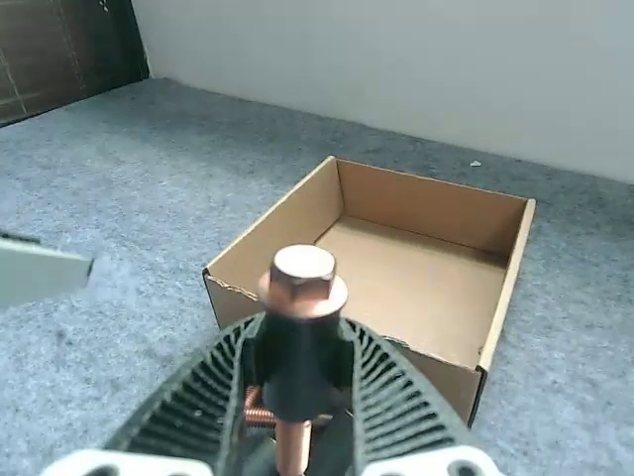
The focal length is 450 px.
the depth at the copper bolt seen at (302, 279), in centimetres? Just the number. 10.0
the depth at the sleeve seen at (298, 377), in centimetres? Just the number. 11.1
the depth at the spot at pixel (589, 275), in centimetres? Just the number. 30.6
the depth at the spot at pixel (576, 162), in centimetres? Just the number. 41.5
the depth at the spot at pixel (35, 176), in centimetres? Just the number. 46.3
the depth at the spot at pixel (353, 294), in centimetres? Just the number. 29.8
